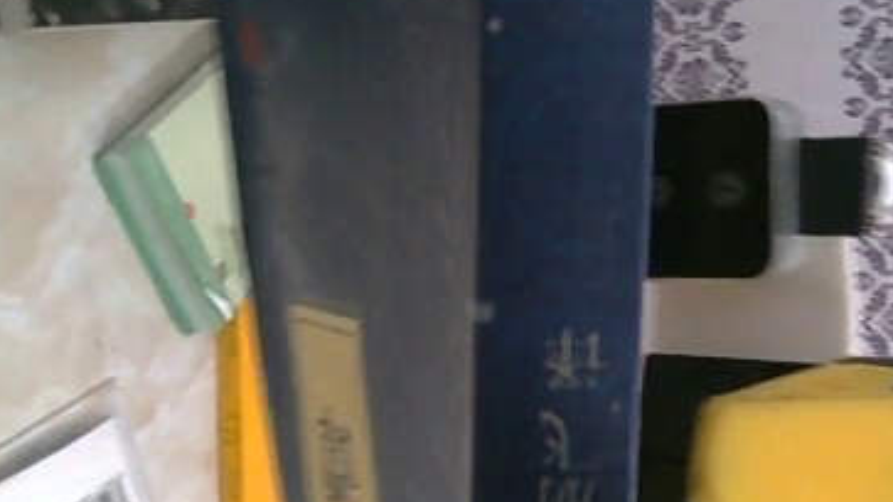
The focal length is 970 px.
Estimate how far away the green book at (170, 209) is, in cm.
42.0
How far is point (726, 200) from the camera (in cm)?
22.5
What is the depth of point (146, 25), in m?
0.42
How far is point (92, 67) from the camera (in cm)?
38.7
